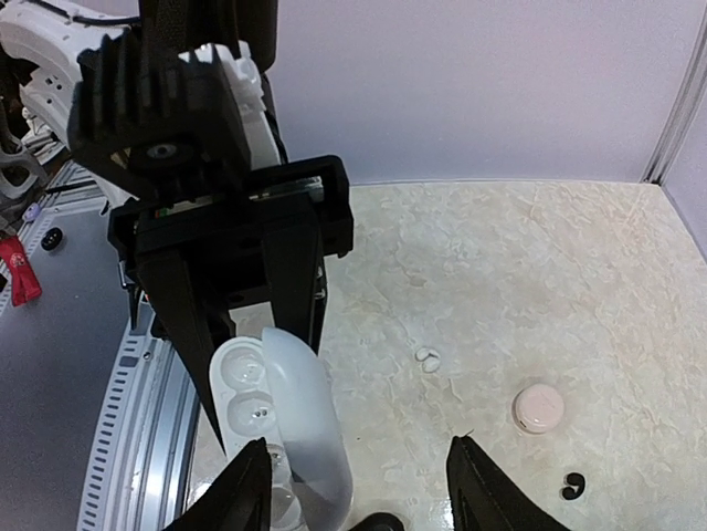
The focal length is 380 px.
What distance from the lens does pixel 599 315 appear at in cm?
38.0

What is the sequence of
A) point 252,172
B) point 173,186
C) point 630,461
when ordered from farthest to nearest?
point 630,461 → point 252,172 → point 173,186

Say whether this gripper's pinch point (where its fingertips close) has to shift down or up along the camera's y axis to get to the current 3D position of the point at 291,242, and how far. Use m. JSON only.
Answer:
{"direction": "up", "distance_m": 0.060}

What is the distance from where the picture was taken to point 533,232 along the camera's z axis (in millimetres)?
466

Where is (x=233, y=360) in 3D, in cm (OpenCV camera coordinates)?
(-3.8, 3.0, 11.1)

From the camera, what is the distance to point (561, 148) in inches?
21.30

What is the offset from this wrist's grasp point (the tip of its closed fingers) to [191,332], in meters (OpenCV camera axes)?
(-0.058, -0.029, 0.028)

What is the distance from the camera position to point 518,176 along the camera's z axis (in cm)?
59.1

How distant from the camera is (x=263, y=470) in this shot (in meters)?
0.086

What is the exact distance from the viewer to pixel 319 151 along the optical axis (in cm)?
56.4

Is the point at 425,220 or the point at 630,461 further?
the point at 425,220

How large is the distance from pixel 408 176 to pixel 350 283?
24.7 cm

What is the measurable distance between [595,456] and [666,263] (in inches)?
12.09

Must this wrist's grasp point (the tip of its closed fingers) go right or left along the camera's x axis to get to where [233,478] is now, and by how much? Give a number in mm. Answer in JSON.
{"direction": "left", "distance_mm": 28}

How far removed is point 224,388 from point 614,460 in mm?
379

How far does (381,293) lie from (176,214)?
1.054ft

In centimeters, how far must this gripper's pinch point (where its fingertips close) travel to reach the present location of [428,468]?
26.1

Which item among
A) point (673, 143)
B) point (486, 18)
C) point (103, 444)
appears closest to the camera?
point (103, 444)

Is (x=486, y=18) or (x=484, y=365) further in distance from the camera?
(x=486, y=18)

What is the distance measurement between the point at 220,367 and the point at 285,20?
45.1cm

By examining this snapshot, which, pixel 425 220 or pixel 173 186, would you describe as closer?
pixel 173 186

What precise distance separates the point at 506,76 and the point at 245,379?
51.9cm

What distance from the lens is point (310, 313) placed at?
0.416 ft

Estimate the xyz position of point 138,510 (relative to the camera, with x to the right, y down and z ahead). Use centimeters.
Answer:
(-22.4, 25.5, 28.7)

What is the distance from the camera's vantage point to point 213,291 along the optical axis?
0.155m

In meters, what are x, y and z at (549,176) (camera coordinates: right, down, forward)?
(0.340, -0.153, 0.589)

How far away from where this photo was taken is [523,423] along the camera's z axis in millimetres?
312
